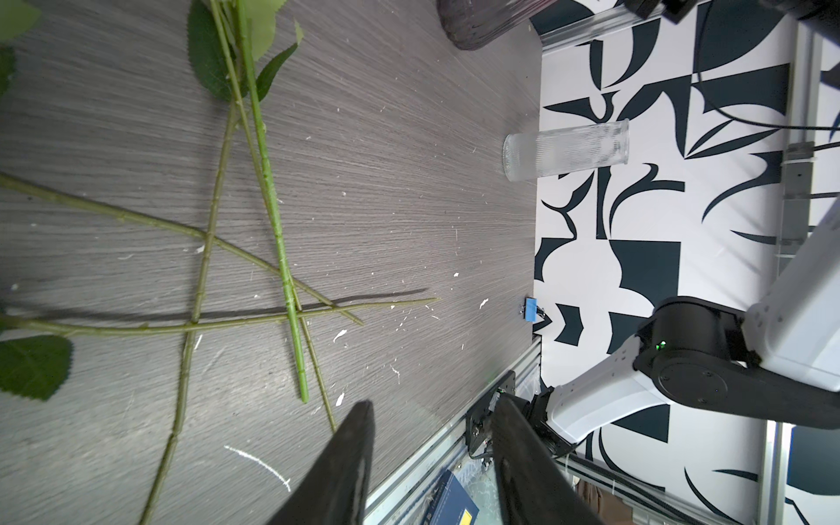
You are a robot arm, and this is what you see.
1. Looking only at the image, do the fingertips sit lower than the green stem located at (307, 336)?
yes
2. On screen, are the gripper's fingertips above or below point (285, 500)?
above
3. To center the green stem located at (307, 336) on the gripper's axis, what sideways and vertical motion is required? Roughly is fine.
104 millimeters to the left, 88 millimeters down
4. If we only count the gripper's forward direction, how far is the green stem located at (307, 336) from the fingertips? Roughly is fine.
roughly 136 millimeters
